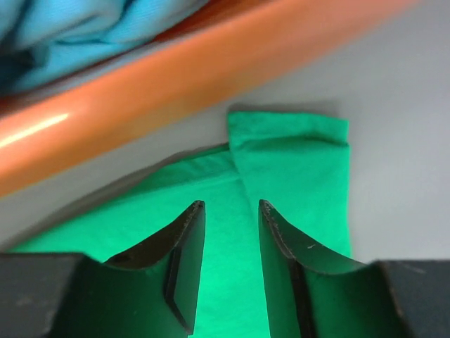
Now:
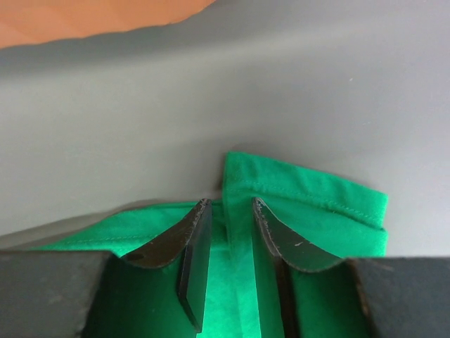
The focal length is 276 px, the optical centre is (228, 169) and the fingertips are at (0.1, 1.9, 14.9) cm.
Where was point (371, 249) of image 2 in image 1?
[339, 161]
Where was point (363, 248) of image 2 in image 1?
[333, 161]
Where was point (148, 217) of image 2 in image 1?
[181, 167]
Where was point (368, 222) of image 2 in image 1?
[336, 141]
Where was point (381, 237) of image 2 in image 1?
[346, 151]
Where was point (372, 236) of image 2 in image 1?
[339, 151]
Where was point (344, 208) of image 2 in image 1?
[318, 135]
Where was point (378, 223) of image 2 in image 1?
[343, 140]
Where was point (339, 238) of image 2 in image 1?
[315, 157]
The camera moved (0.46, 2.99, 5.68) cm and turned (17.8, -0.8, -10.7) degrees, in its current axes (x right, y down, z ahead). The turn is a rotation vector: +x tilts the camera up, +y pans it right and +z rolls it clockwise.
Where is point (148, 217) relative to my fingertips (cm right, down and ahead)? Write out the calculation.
Match in image 1: (181, 167)
Lens distortion: small
With the camera's turn undone = (181, 167) rotated by (-17.8, 0.8, 10.7) degrees = (176, 246)
Parallax in y = 246 - 217 = 29 px
Pixels from centre = 246 - 169 = 77 px
Depth = (focal length * move down - pixels from centre * move ahead) / parallax = (276 * 2.99 - 77 * 5.68) / 29 = (825.24 - 437.36) / 29 = 387.88 / 29 = 13.4 cm
Right of the camera = (x - centre x) * depth / focal length = (148 - 228) * 13.4 / 276 = -3.9 cm
Down from the camera = (y - centre y) * depth / focal length = (217 - 169) * 13.4 / 276 = 2.3 cm
Offset = (right, down, depth) - fingertips = (-3.9, 2.3, 13.4) - (0.1, 1.9, 14.9) = (-4.0, 0.4, -1.5) cm
Would closing now pinch that exact spot? maybe
